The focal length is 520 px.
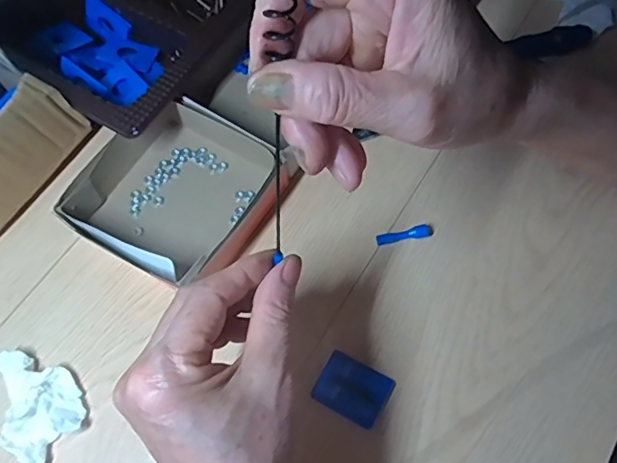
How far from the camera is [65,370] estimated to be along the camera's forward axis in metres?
0.354

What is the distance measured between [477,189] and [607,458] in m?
0.197

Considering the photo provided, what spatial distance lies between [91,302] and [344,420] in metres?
0.194

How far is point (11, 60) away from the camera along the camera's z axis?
1.205 feet

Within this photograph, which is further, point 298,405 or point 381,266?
point 381,266

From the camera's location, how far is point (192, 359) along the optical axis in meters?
0.229

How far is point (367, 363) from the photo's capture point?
34.5 cm

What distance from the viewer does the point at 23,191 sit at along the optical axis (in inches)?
15.76

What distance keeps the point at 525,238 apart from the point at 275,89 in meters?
0.253

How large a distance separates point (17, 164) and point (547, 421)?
400 mm

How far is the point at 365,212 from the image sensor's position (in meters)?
0.386

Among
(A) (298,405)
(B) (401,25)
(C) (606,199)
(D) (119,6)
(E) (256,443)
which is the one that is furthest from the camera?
(D) (119,6)

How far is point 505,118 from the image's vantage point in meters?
0.218

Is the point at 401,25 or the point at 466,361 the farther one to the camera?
the point at 466,361

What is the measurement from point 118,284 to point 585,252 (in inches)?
13.29

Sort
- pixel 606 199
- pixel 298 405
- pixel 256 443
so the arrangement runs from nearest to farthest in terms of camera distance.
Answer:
pixel 256 443, pixel 298 405, pixel 606 199

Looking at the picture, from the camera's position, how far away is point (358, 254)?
0.375 m

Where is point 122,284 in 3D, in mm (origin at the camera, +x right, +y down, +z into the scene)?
(-131, 37, 382)

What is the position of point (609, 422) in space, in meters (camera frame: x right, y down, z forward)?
(0.191, 0.121, 0.315)

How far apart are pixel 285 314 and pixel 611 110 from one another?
19.5 centimetres

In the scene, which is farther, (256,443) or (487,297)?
(487,297)

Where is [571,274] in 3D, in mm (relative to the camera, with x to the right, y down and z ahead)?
(190, 31, 360)

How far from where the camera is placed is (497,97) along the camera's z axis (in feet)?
0.686
